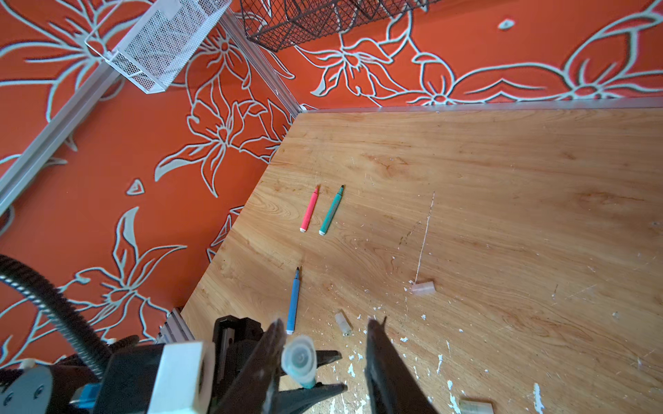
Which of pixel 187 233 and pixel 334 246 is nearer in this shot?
pixel 334 246

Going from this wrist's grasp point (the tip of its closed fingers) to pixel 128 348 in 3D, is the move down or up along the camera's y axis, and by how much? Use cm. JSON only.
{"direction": "down", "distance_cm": 2.3}

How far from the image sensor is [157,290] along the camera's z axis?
66.0cm

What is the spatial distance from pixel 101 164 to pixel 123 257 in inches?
8.73

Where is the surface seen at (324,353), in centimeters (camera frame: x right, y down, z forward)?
(0.1, 11.6, 18.7)

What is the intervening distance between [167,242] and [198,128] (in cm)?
31.3

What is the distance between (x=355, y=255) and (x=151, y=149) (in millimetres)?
563

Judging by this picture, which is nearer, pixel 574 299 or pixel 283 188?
pixel 574 299

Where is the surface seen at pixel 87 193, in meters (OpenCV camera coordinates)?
(-0.529, -0.014, 0.518)

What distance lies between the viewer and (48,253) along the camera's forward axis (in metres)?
0.49

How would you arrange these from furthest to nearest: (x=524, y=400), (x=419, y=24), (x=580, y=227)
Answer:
(x=419, y=24) > (x=580, y=227) > (x=524, y=400)

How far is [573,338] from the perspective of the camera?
0.28m

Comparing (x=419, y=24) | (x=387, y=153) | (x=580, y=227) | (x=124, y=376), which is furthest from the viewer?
(x=387, y=153)

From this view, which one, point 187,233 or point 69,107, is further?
point 187,233

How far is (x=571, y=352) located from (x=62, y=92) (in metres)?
0.91

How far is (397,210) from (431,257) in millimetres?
107

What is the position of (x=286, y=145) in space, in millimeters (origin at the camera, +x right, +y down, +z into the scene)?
(-127, -173, 787)

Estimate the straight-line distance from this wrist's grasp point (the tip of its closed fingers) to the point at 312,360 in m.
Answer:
0.02

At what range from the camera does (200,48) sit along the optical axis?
24.63 inches

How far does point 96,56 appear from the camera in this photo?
48.8 centimetres

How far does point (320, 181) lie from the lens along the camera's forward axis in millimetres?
621

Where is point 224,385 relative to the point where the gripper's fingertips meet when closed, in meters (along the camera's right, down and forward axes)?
(-0.073, 0.079, 0.079)

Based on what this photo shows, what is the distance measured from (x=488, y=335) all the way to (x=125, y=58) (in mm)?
715

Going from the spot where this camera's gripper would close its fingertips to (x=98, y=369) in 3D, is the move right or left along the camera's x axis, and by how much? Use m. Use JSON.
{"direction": "left", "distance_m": 0.125}

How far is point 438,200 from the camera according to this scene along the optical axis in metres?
0.43

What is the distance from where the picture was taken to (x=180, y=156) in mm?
638

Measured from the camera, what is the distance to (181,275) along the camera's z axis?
702 millimetres
